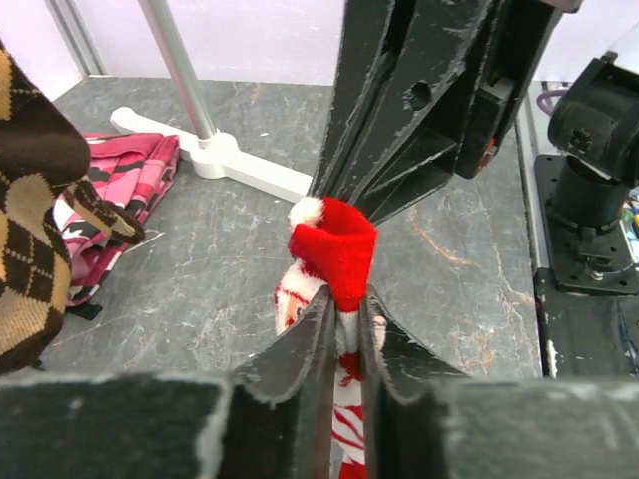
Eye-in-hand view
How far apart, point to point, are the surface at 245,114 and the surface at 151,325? approx. 36 centimetres
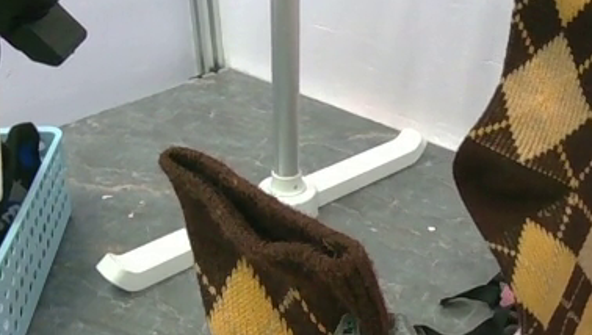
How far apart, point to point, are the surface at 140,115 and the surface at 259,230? approx. 77 centimetres
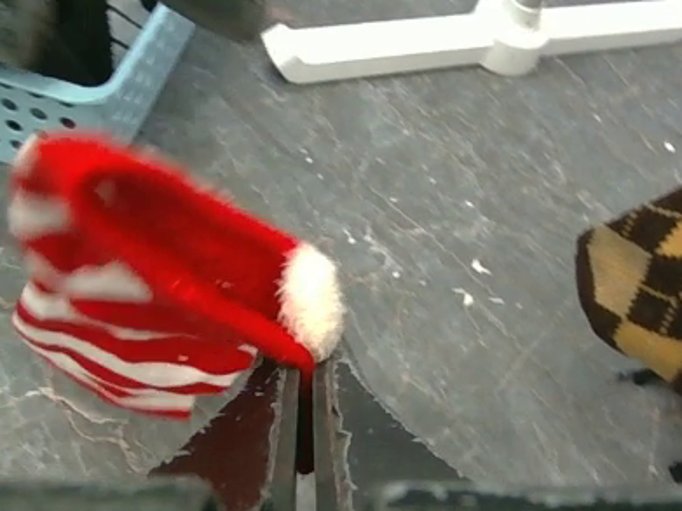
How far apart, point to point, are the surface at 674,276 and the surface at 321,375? approx. 20 centimetres
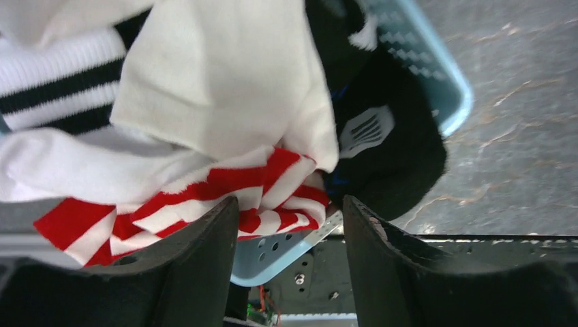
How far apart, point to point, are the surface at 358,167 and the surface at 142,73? approx. 13 centimetres
